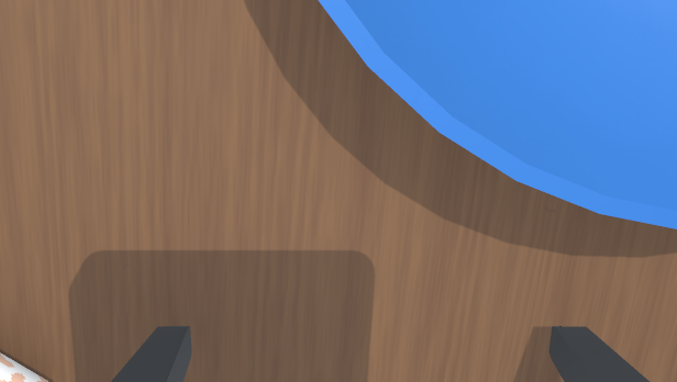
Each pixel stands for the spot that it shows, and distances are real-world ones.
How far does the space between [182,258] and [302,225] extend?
0.088ft

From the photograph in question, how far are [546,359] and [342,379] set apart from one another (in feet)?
0.154

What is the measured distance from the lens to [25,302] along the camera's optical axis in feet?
0.458

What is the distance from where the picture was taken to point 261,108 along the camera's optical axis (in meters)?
0.129

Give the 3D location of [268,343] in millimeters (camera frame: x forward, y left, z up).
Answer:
(146, 16, -34)

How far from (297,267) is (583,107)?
2.57 inches

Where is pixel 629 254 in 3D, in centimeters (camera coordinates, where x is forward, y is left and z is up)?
(14.3, -6.2, -1.4)

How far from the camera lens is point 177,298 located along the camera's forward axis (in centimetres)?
14.1

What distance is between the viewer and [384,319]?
14.5 cm

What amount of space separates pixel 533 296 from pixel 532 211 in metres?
0.020

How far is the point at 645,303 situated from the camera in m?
0.147

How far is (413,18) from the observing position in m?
0.102

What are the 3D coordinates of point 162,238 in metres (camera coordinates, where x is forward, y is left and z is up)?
(0.136, 0.037, -0.010)

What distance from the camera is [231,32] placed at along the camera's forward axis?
0.406 feet

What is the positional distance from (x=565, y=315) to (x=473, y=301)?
0.021 meters

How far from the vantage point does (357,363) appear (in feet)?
0.487

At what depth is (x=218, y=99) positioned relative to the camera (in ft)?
0.419
